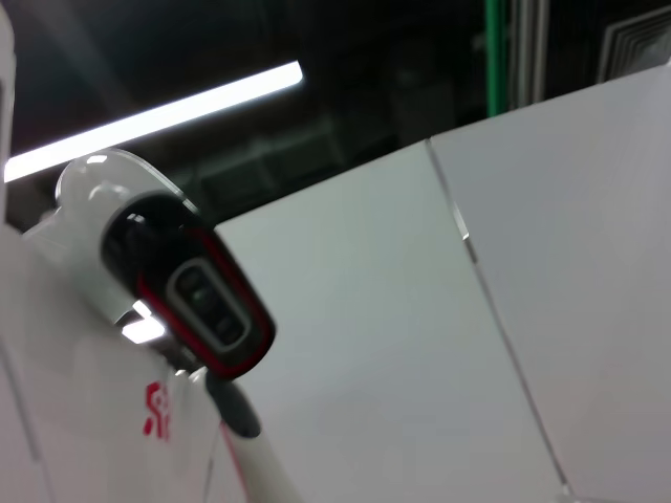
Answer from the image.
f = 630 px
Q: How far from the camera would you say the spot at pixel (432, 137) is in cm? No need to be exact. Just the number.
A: 106
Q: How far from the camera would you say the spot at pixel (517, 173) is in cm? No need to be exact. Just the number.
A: 99
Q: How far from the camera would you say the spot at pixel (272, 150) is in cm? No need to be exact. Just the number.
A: 322
